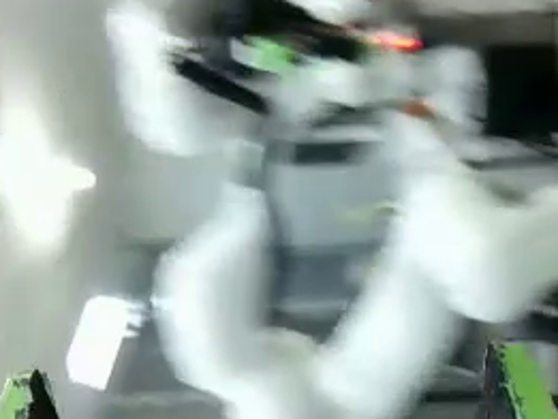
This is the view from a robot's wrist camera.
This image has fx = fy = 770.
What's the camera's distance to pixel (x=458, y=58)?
about 1957 mm

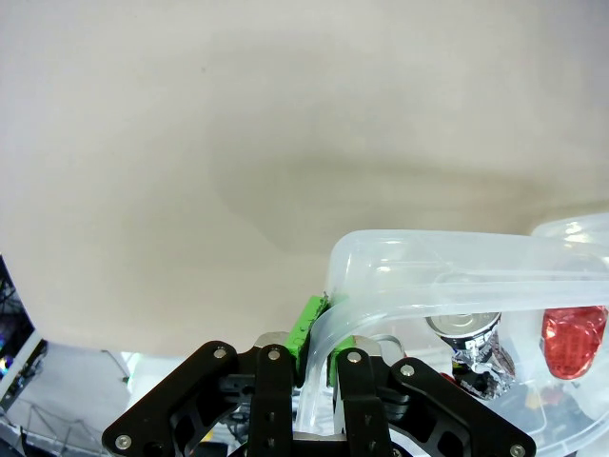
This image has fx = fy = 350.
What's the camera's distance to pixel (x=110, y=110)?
about 278 mm

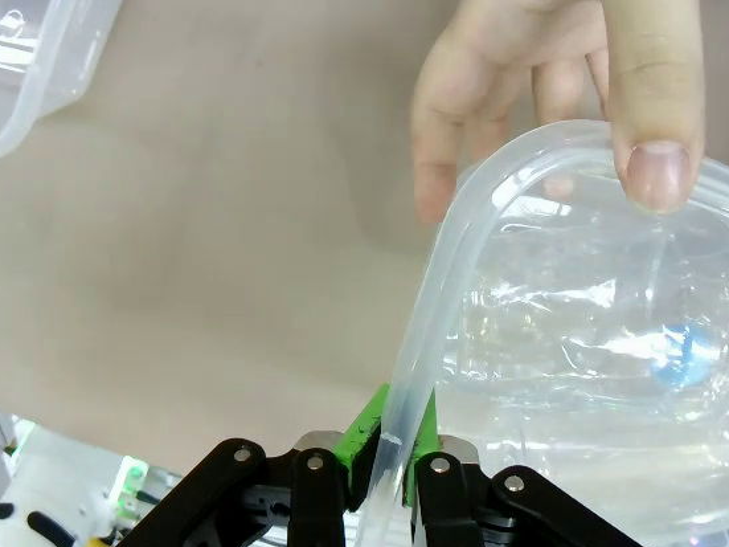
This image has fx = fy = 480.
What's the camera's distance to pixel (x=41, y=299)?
about 312 mm

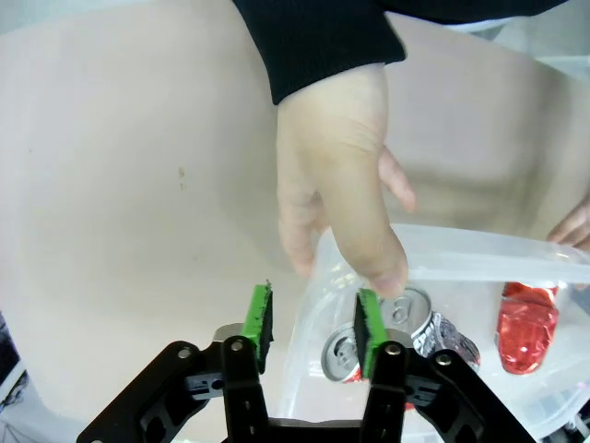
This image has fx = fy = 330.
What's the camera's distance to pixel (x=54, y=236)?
about 324 mm

